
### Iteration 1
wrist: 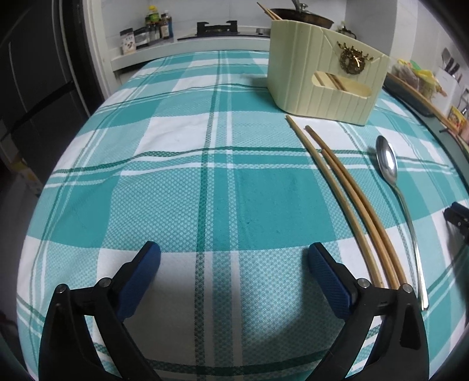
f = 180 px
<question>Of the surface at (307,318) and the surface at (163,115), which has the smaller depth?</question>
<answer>The surface at (307,318).</answer>

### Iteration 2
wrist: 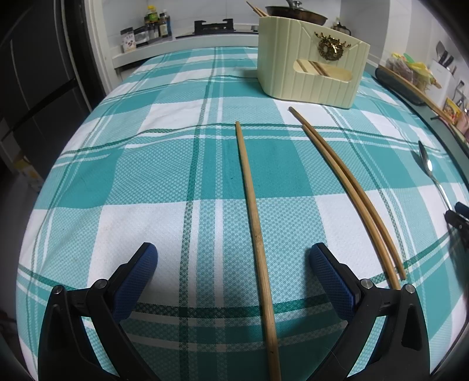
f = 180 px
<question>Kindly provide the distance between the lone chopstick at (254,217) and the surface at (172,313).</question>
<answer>Approx. 8.2 centimeters.</answer>

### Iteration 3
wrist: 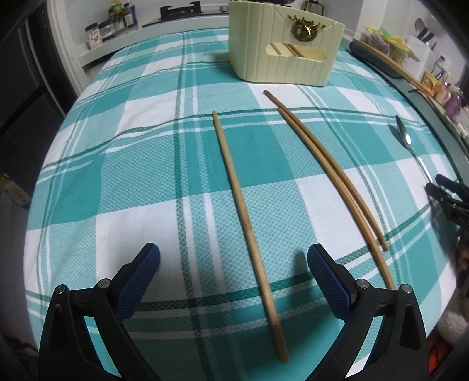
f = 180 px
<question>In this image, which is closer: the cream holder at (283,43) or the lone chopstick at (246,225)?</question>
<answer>The lone chopstick.</answer>
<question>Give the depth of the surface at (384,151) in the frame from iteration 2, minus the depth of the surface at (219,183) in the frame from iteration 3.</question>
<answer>2.8 centimeters.</answer>
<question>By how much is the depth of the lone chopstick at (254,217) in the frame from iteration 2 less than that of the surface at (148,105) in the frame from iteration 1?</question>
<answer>11.3 centimeters.</answer>
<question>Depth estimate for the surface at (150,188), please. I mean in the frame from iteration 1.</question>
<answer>Approx. 13.8 centimeters.</answer>
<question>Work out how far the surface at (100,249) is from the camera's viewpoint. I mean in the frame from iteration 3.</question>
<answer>Approx. 11.3 centimeters.</answer>
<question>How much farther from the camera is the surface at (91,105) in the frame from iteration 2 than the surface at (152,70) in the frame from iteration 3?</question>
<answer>25.0 centimeters.</answer>
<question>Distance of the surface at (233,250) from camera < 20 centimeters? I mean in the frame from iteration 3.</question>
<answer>Yes.</answer>
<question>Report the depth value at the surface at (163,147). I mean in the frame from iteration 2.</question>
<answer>Approx. 16.4 centimeters.</answer>
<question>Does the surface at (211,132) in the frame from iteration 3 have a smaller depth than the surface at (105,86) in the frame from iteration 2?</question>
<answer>Yes.</answer>
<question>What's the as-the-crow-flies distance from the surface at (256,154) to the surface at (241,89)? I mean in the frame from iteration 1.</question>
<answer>Approx. 15.7 centimeters.</answer>
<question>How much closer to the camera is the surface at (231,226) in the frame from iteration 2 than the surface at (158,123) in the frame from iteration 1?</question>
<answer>7.8 centimeters.</answer>
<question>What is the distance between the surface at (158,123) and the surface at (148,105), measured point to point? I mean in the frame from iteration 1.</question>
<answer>Approx. 7.3 centimeters.</answer>
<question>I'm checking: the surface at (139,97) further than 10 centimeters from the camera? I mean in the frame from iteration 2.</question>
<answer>Yes.</answer>
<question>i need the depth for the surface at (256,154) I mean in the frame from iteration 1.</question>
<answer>Approx. 16.3 centimeters.</answer>
